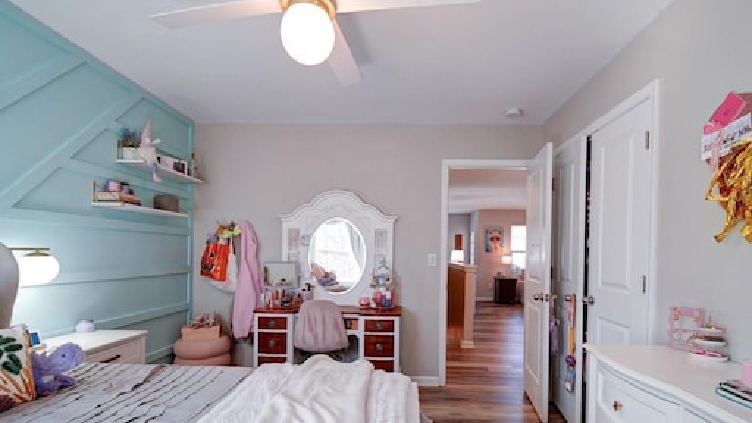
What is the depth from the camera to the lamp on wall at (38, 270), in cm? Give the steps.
Edges: (18, 267), (59, 267)
True size across the line of sight ≈ 21.9 cm
Apparent size = 59 - 18 = 41 px
Focal length ≈ 370 px
Depth = focal length · true size / apparent size = 370 · 21.9 / 41 = 197.6 cm
